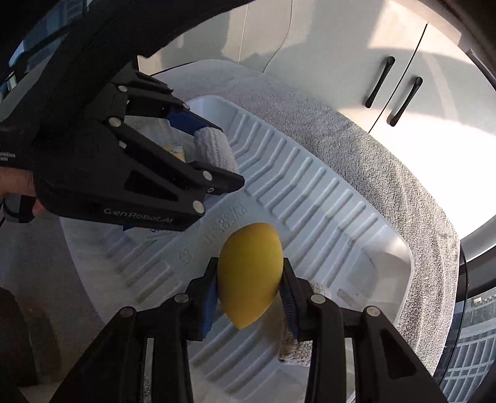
**Trimming one side off the image so that the white tray at (338, 242) stays in, which side goes, the right or left?**
left

**Moving the white tray at (338, 242) which way, right or left, would make it more off-centre in the picture?**
right

